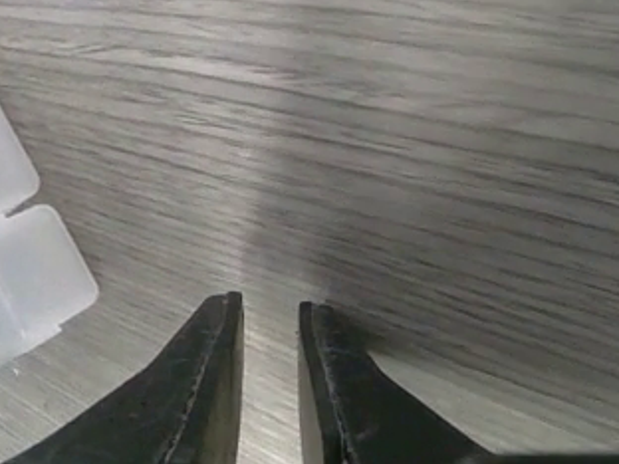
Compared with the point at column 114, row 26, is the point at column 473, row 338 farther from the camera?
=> no
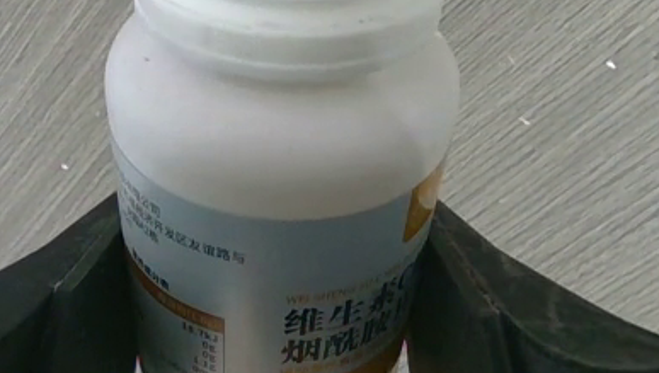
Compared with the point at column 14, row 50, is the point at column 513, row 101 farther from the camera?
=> no
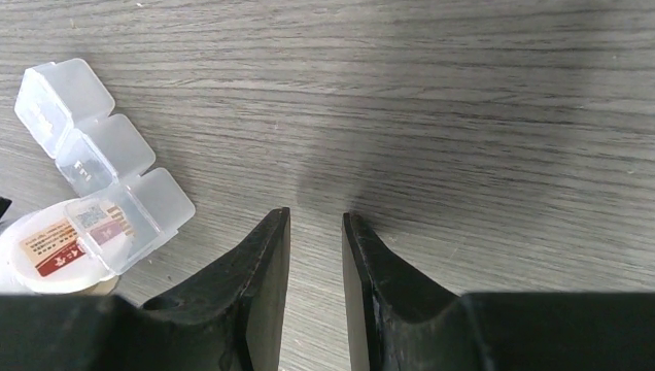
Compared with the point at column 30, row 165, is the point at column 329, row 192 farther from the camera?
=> no
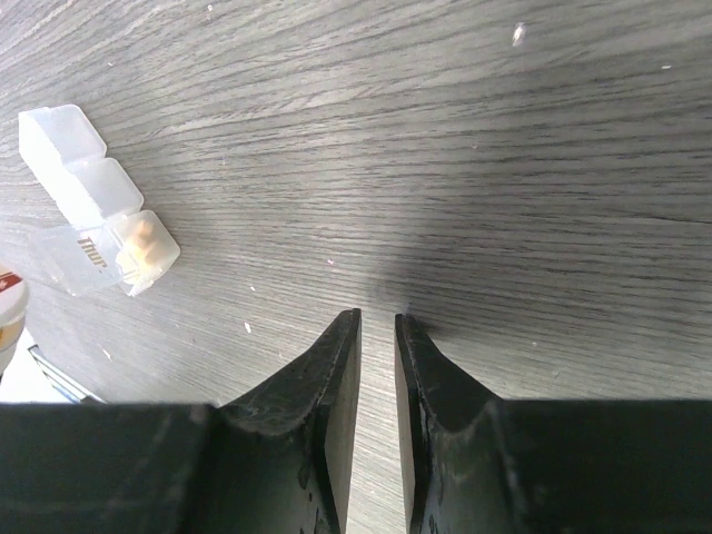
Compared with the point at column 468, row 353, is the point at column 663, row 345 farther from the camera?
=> no
